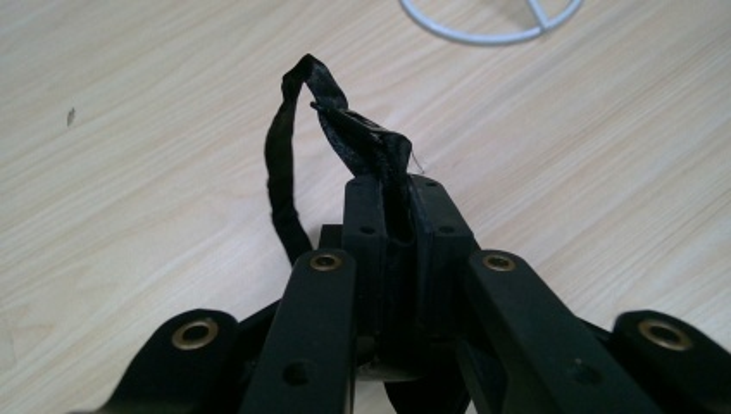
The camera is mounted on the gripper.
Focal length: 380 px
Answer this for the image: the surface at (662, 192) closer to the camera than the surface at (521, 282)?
no
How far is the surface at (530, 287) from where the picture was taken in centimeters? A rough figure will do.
approx. 7 centimetres
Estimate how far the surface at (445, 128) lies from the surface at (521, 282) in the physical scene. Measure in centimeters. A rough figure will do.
approx. 18 centimetres
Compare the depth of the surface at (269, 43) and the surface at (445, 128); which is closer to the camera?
the surface at (445, 128)
